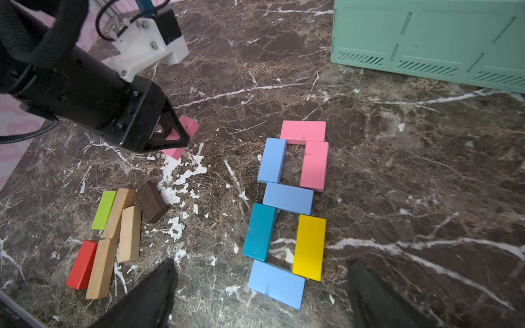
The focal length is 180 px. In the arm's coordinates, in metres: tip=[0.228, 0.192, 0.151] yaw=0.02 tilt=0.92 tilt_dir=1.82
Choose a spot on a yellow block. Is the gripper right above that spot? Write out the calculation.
Yellow block: at (309, 247)
Going straight down, the gripper lands at: (293, 261)
Error right in the image ≈ 0.018 m
Error up in the image ≈ 0.014 m
Image right, in the arm's axes = (cos(yaw), sin(yaw)) = (cos(0.02), sin(0.02)) = (1.000, 0.020)
Image up, in the arm's axes = (-sin(yaw), cos(yaw)) = (-0.020, 1.000)
Move = error right × image right + error up × image up = 0.018 × (1.000, 0.020) + 0.014 × (-0.020, 1.000) = (0.018, 0.014) m
Target = tip + move = (0.228, 0.192) + (0.018, 0.014) = (0.246, 0.206) m
Length of the move = √(0.018² + 0.014²) = 0.023 m
Lined up (within 0.02 m)? 0.023 ≥ 0.02, so no
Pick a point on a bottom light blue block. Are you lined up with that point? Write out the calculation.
Bottom light blue block: at (272, 280)
Going straight down, the gripper lands at: (293, 261)
Error right in the image ≈ -0.025 m
Error up in the image ≈ -0.018 m
Image right, in the arm's axes = (cos(yaw), sin(yaw)) = (cos(0.02), sin(0.02)) = (1.000, 0.020)
Image up, in the arm's axes = (-sin(yaw), cos(yaw)) = (-0.020, 1.000)
Move = error right × image right + error up × image up = -0.025 × (1.000, 0.020) + (-0.018) × (-0.020, 1.000) = (-0.025, -0.018) m
Target = tip + move = (0.228, 0.192) + (-0.025, -0.018) = (0.203, 0.174) m
Length of the move = √((-0.025)² + (-0.018)²) = 0.031 m
Lined up (within 0.02 m)? 0.031 ≥ 0.02, so no
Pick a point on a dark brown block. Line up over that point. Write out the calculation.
Dark brown block: at (154, 206)
Going straight down, the gripper lands at: (293, 261)
Error right in the image ≈ -0.210 m
Error up in the image ≈ 0.067 m
Image right, in the arm's axes = (cos(yaw), sin(yaw)) = (cos(0.02), sin(0.02)) = (1.000, 0.020)
Image up, in the arm's axes = (-sin(yaw), cos(yaw)) = (-0.020, 1.000)
Move = error right × image right + error up × image up = -0.210 × (1.000, 0.020) + 0.067 × (-0.020, 1.000) = (-0.211, 0.063) m
Target = tip + move = (0.228, 0.192) + (-0.211, 0.063) = (0.017, 0.255) m
Length of the move = √((-0.211)² + 0.063²) = 0.220 m
Already lined up (within 0.02 m)? 0.220 ≥ 0.02, so no
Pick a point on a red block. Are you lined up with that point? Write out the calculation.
Red block: at (81, 271)
Going straight down, the gripper lands at: (293, 261)
Error right in the image ≈ -0.325 m
Error up in the image ≈ -0.018 m
Image right, in the arm's axes = (cos(yaw), sin(yaw)) = (cos(0.02), sin(0.02)) = (1.000, 0.020)
Image up, in the arm's axes = (-sin(yaw), cos(yaw)) = (-0.020, 1.000)
Move = error right × image right + error up × image up = -0.325 × (1.000, 0.020) + (-0.018) × (-0.020, 1.000) = (-0.325, -0.025) m
Target = tip + move = (0.228, 0.192) + (-0.325, -0.025) = (-0.097, 0.167) m
Length of the move = √((-0.325)² + (-0.025)²) = 0.326 m
Lined up (within 0.02 m)? 0.326 ≥ 0.02, so no
